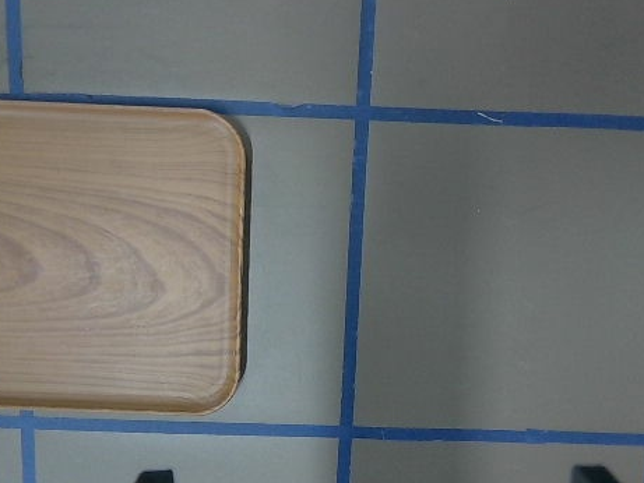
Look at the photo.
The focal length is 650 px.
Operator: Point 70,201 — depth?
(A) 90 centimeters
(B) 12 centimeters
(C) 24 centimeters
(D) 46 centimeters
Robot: D
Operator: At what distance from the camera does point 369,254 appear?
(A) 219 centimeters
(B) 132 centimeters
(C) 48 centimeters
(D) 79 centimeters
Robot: C
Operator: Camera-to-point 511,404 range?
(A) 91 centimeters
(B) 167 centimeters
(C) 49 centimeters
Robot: C
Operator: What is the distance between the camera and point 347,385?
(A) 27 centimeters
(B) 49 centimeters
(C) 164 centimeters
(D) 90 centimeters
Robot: B
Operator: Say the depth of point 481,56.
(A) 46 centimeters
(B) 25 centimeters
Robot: A
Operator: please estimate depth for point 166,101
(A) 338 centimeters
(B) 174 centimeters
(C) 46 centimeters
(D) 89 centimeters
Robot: C
